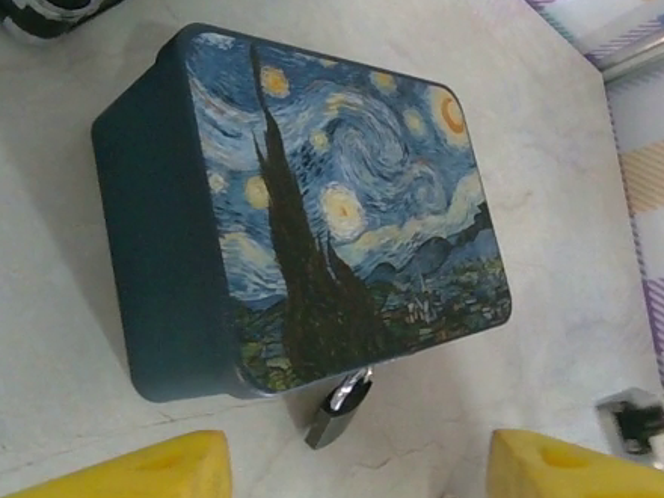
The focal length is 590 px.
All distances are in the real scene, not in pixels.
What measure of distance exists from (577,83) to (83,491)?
72.2cm

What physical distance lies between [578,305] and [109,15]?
0.446m

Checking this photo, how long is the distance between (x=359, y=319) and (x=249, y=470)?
0.092 metres

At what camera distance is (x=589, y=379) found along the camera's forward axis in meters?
0.507

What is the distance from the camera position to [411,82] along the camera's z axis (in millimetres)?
286

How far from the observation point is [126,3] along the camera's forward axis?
0.276 metres

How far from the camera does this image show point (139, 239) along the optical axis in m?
0.222

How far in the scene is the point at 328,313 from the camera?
21.1 cm

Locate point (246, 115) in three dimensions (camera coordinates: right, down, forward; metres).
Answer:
(-0.030, -0.047, 0.208)

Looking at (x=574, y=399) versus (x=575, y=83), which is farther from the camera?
(x=575, y=83)

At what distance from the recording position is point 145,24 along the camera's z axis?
0.924 ft

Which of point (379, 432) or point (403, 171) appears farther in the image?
point (379, 432)

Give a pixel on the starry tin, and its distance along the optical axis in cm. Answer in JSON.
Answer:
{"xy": [319, 177], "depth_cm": 22.5}

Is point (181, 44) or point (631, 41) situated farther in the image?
point (631, 41)

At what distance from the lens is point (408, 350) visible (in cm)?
23.7

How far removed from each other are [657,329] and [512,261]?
13.83 inches

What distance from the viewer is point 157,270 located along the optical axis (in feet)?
0.698

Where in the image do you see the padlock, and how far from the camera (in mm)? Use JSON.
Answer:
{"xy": [335, 409], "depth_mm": 264}

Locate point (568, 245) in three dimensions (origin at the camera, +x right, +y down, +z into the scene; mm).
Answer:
(222, -4, 548)
